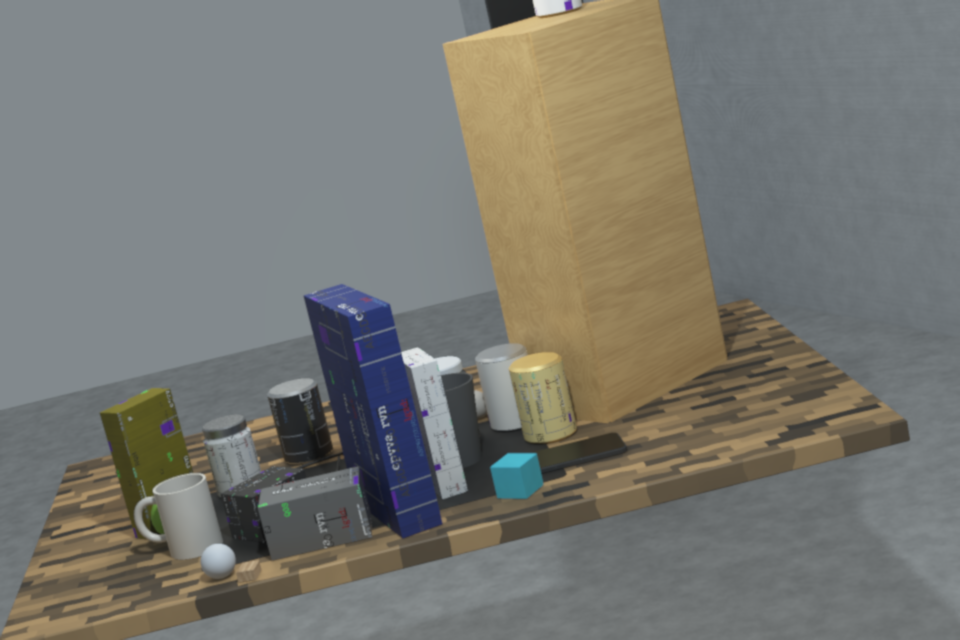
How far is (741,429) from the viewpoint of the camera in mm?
2195

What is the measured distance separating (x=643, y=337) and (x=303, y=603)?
1.971 meters

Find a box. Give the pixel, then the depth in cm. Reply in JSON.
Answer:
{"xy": [145, 447], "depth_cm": 226.9}

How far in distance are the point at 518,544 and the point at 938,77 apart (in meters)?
1.786

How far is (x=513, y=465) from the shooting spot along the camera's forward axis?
2.118 meters

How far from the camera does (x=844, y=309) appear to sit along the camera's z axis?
5.427 m

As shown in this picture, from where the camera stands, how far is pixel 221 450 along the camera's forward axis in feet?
7.699

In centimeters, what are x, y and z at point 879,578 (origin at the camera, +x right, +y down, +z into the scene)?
(83.7, 54.2, 355.3)

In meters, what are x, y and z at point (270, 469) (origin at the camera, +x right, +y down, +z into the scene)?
(-0.279, 0.199, 2.255)

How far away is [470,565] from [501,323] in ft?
7.474

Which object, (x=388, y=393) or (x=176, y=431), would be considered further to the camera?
(x=176, y=431)

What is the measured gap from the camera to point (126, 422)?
88.41 inches

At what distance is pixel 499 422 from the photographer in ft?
7.843

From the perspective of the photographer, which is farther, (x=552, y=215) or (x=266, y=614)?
(x=266, y=614)

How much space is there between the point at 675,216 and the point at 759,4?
310.4 centimetres

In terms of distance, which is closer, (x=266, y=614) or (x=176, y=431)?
(x=176, y=431)

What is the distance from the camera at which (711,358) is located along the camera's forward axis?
247.2cm

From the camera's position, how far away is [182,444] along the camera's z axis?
2.317 m
